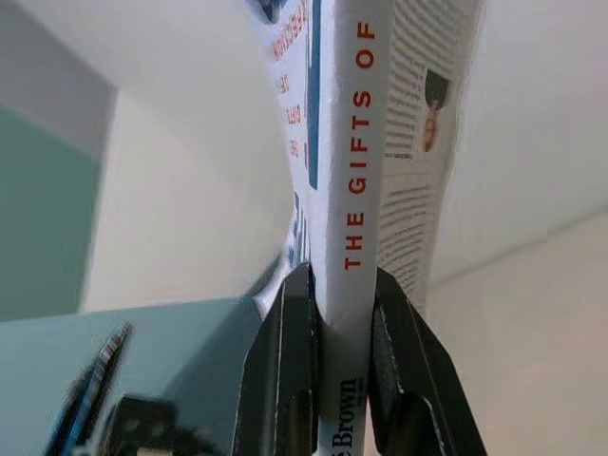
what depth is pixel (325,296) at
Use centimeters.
Its depth is about 7.5 cm.
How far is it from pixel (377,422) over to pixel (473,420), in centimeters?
Around 1.7 cm, point to point.
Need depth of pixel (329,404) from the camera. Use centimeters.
About 8.0 cm.
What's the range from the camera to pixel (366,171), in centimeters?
Somewhere near 6.9 cm.
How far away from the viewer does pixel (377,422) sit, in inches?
About 2.8 in from the camera.
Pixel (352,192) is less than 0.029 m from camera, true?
No
